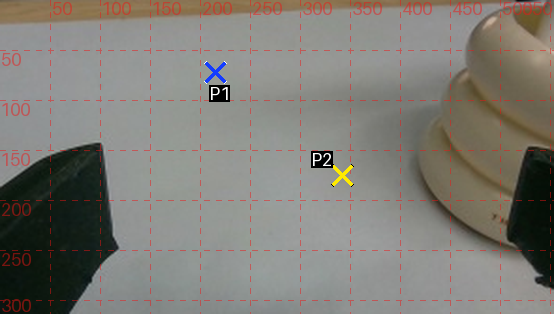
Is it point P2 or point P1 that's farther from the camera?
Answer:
Point P1.
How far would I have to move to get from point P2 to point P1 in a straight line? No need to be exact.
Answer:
130 mm.
